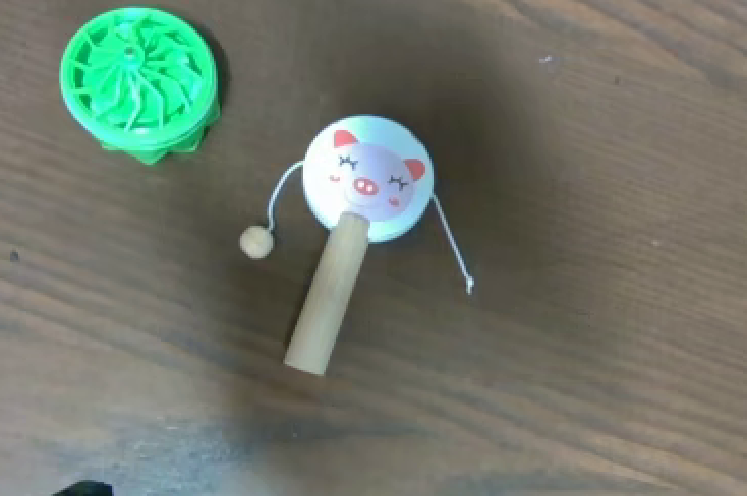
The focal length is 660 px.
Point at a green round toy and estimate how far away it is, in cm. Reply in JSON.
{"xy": [139, 72], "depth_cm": 22.6}
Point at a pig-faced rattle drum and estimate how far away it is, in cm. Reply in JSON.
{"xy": [369, 173], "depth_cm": 25.1}
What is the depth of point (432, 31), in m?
0.280
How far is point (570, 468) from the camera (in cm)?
25.5
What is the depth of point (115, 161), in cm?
24.5
